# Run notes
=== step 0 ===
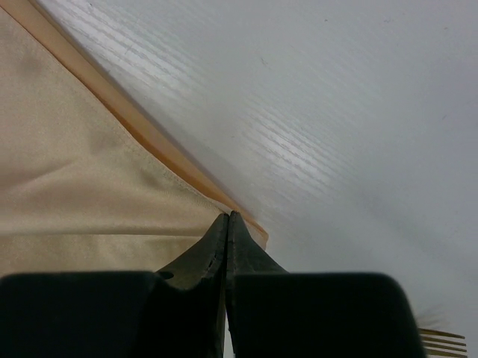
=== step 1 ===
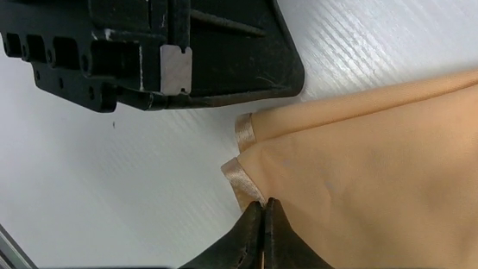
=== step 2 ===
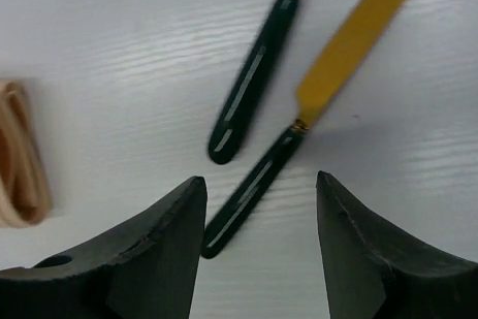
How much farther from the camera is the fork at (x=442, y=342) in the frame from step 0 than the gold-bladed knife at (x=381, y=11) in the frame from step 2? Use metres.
0.057 metres

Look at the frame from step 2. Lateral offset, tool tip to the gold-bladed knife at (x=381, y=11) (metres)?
0.048 metres right

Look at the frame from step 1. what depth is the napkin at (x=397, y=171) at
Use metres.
Around 0.156 metres

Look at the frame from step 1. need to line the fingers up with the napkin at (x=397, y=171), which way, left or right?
Right

